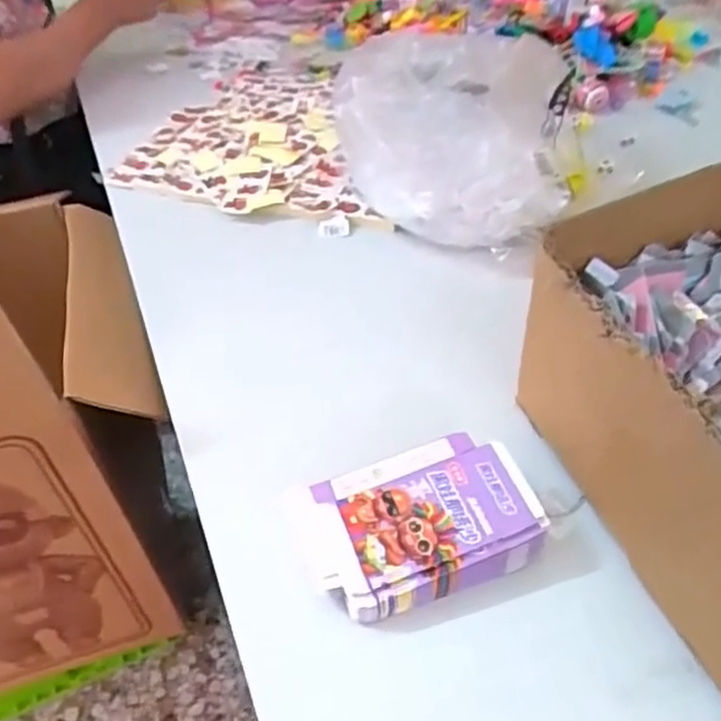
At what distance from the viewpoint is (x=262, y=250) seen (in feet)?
2.484

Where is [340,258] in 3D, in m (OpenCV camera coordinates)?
(-0.021, -0.110, 0.747)

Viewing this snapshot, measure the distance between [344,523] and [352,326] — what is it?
375mm

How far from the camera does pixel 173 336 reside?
0.838 m

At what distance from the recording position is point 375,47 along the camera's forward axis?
2.398 feet

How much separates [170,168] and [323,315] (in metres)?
0.243

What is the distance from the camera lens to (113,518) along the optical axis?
0.744m

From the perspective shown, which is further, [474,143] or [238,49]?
[238,49]

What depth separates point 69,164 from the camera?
36.28 inches

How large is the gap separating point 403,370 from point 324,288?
0.415 feet

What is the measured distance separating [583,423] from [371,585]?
0.171 m

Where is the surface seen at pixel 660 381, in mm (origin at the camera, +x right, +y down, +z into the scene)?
(150, 10, 346)

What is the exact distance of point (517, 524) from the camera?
0.431 m

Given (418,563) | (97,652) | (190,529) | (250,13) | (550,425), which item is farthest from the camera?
(190,529)

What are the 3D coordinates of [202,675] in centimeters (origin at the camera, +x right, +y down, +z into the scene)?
(-24.2, 48.2, 106.1)

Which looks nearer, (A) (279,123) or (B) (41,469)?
(B) (41,469)

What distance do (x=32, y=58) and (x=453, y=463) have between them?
788 mm

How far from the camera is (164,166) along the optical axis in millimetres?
796

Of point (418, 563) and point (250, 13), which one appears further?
point (250, 13)

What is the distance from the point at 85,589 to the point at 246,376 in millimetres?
308

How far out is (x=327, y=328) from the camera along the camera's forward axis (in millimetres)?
807

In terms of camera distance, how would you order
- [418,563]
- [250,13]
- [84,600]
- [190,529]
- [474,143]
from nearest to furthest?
[418,563]
[474,143]
[84,600]
[250,13]
[190,529]

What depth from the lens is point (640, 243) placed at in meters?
0.484
